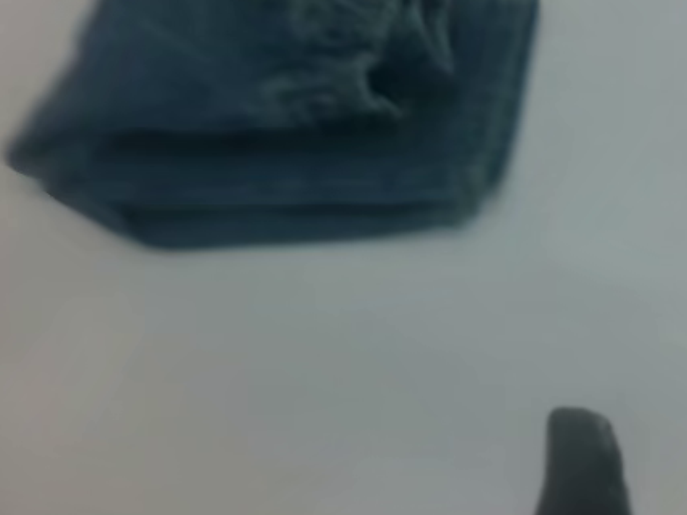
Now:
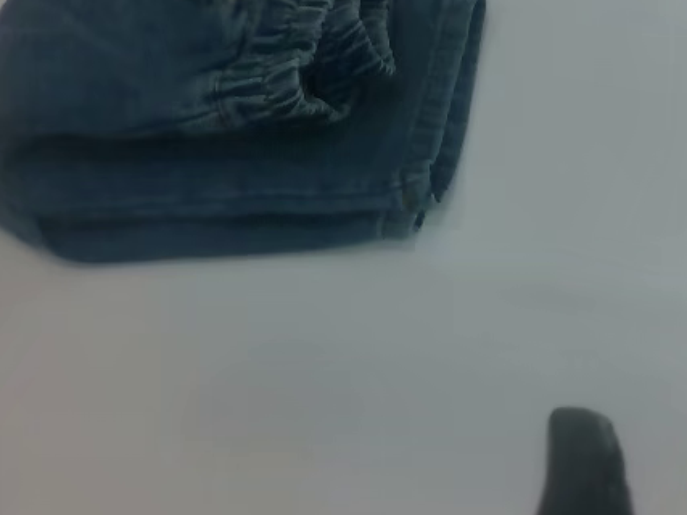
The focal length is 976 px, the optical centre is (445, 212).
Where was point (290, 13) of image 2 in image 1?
[355, 17]
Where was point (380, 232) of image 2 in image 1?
[437, 220]
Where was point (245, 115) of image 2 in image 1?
[313, 111]
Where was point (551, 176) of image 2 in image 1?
[600, 169]
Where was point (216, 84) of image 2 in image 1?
[286, 83]
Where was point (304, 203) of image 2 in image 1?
[368, 194]
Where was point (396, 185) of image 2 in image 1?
[453, 177]
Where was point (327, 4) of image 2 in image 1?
[390, 8]
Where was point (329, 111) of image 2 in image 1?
[391, 108]
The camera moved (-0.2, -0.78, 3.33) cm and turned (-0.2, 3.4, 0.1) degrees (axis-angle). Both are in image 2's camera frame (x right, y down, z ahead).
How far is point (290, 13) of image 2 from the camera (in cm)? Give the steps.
In image 1: (355, 17)
Lens distortion: small
Corrected for the turn = (355, 17) rotated by (0.2, -3.4, -0.1) degrees = (296, 12)
Parallax in x = 296 - 290 = 6 px, too small to triangulate
Depth ≈ 53.3 cm
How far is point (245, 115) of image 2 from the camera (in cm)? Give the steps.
In image 1: (313, 111)
Lens distortion: small
Corrected for the turn = (313, 111) rotated by (0.2, -3.4, -0.1) degrees = (253, 107)
Parallax in x = 253 - 245 = 8 px, too small to triangulate
Depth ≈ 50.6 cm
